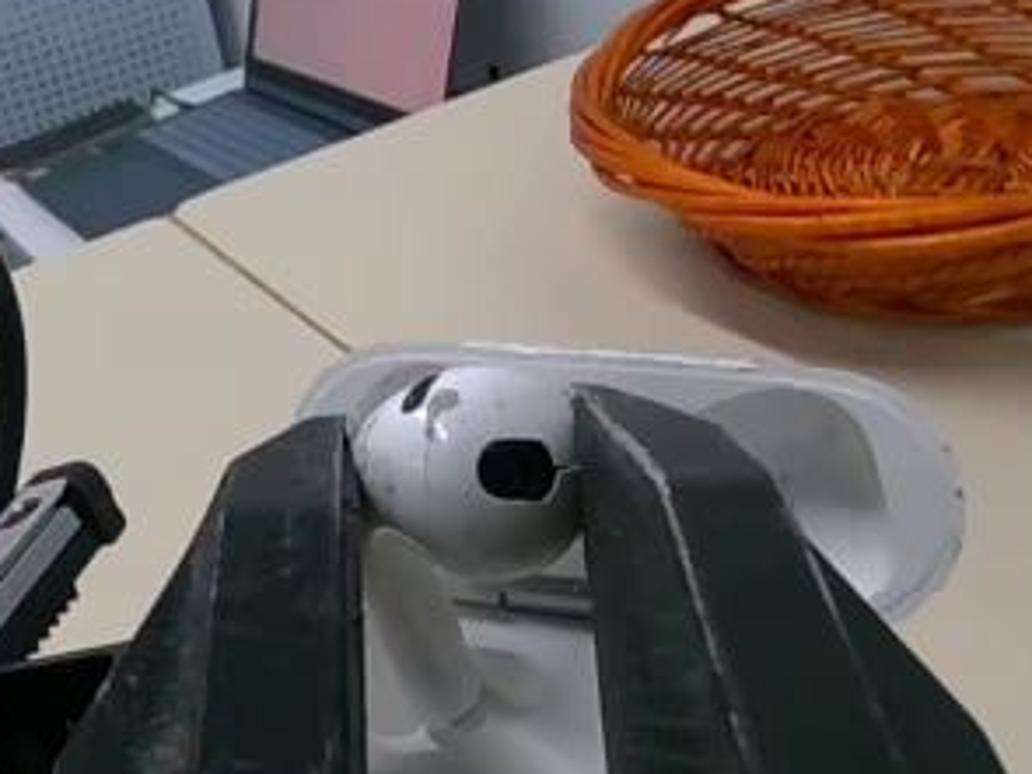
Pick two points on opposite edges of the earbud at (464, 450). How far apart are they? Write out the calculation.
Physical span ~ 1.5 cm
Opposite edges: (459, 368), (474, 578)
Span in pixels = sqrt((474 - 459)**2 + (578 - 368)**2) = 211 px
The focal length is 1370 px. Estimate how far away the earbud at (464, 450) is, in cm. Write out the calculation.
Distance from the camera = focal length * physical span / span in pixels = 1370 * 1.5 / 211 = 9.7 cm
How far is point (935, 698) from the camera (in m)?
0.07
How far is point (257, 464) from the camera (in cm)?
8.6
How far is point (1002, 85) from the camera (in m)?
0.58
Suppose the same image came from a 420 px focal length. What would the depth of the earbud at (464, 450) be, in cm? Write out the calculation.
Distance from the camera = focal length * physical span / span in pixels = 420 * 1.5 / 211 = 3.0 cm
